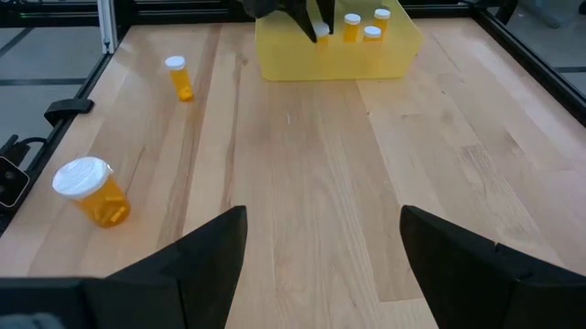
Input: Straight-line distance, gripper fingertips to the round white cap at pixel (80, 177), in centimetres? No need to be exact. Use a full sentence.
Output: The straight-line distance between the gripper tips and the round white cap at pixel (80, 177) is 26 cm.
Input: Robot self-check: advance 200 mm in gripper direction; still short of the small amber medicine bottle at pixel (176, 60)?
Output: Yes.
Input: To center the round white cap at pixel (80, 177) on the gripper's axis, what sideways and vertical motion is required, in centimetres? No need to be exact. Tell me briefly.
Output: It's 21 cm left and 5 cm down.
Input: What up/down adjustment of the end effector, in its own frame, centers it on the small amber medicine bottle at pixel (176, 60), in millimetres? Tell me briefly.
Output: Shift 48 mm up.
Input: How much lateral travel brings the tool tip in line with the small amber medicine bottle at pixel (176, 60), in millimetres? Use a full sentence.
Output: Compared with the fingertips, the small amber medicine bottle at pixel (176, 60) sits off to the side by 173 mm left.
